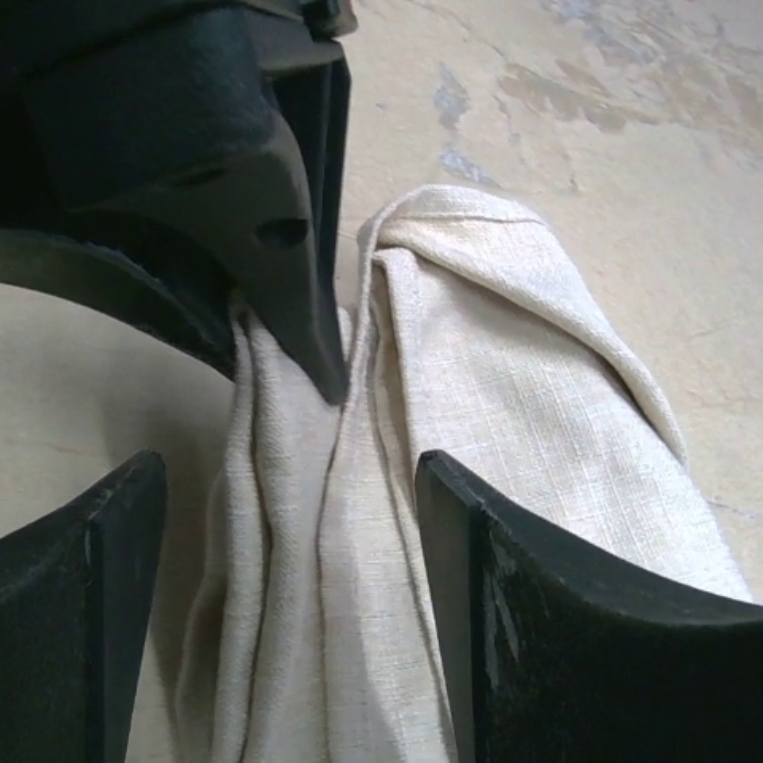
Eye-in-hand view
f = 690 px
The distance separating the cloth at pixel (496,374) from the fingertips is 7.3 centimeters.
